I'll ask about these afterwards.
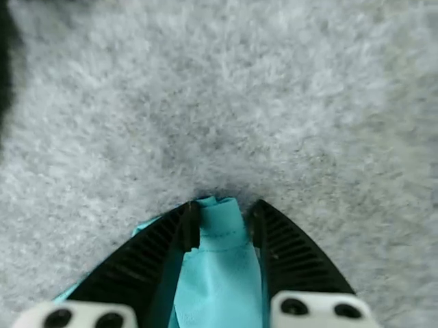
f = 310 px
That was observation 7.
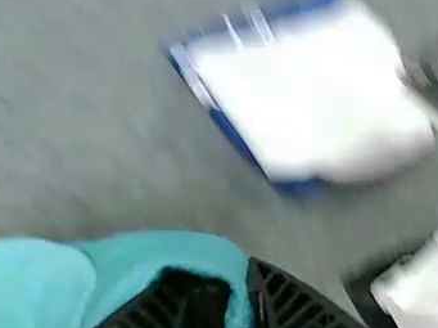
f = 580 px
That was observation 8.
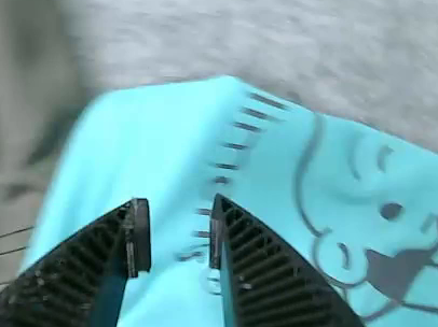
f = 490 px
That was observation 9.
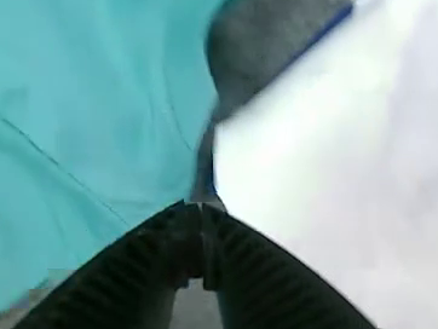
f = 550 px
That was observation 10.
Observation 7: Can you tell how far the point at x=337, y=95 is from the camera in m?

It's about 0.106 metres away.

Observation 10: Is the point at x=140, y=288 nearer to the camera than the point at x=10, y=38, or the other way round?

The closer one is the point at x=140, y=288.

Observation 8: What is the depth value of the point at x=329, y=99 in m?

Around 0.449 metres.

